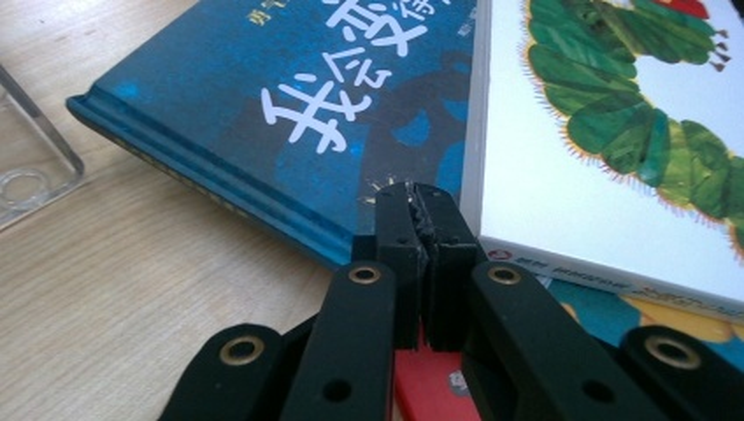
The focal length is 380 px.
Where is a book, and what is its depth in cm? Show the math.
Position in the image: (288, 100)
Edges: (102, 133), (464, 133)
Size in the image = 464 − 102 = 362 px
Real size ≈ 11.7 cm
Depth = focal length × real size / size in the image = 380 × 11.7 / 362 = 12.3 cm
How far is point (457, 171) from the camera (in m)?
0.128
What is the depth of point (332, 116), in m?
0.128
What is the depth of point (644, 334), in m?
0.059
